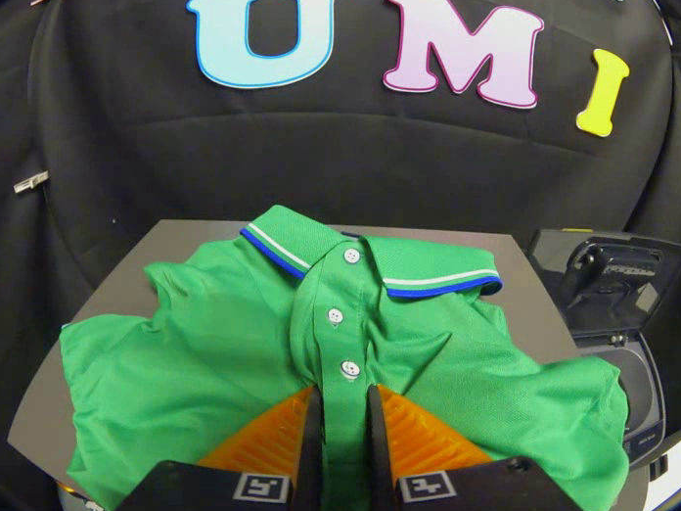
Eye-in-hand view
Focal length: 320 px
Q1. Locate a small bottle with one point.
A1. I don't see a small bottle.

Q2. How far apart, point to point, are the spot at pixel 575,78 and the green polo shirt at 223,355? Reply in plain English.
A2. About 95 centimeters.

